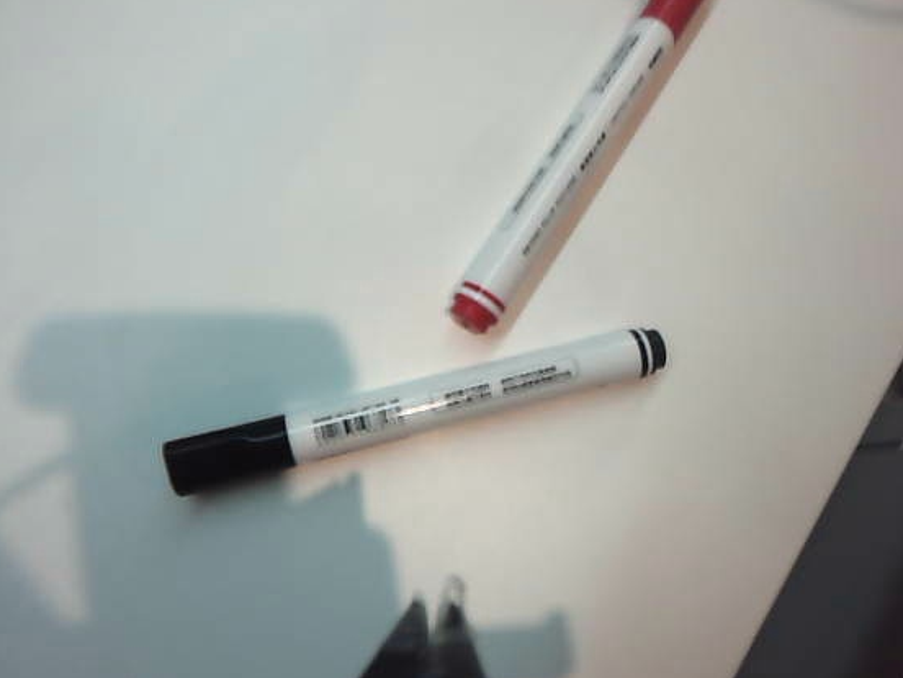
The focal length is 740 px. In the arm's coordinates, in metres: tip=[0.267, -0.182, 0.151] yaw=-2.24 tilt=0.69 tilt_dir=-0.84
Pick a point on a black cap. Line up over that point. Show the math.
Black cap: at (213, 459)
Going straight down, the gripper lands at: (412, 535)
Offset right in the image ≈ -0.053 m
Offset up in the image ≈ 0.020 m
Image right, in the arm's axes = (cos(yaw), sin(yaw)) = (cos(-2.24), sin(-2.24)) = (-0.620, -0.784)
Image up, in the arm's axes = (-sin(yaw), cos(yaw)) = (0.784, -0.620)
Move = offset right · image right + offset up · image up = -0.053 · (-0.620, -0.784) + 0.020 · (0.784, -0.620) = (0.049, 0.029) m
Goal = tip + move = (0.267, -0.182) + (0.049, 0.029) = (0.316, -0.153) m
Length of the move = √(0.049² + 0.029²) = 0.057 m
Lined up before the move (within 0.02 m)? 0.057 ≥ 0.02, so no
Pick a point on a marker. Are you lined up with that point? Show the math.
Marker: at (496, 274)
Going straight down, the gripper lands at: (412, 535)
Offset right in the image ≈ 0.021 m
Offset up in the image ≈ 0.075 m
Image right, in the arm's axes = (cos(yaw), sin(yaw)) = (cos(-2.24), sin(-2.24)) = (-0.620, -0.784)
Image up, in the arm's axes = (-sin(yaw), cos(yaw)) = (0.784, -0.620)
Move = offset right · image right + offset up · image up = 0.021 · (-0.620, -0.784) + 0.075 · (0.784, -0.620) = (0.046, -0.063) m
Goal = tip + move = (0.267, -0.182) + (0.046, -0.063) = (0.313, -0.245) m
Length of the move = √(0.046² + (-0.063)²) = 0.078 m
Lined up (within 0.02 m)? 0.078 ≥ 0.02, so no
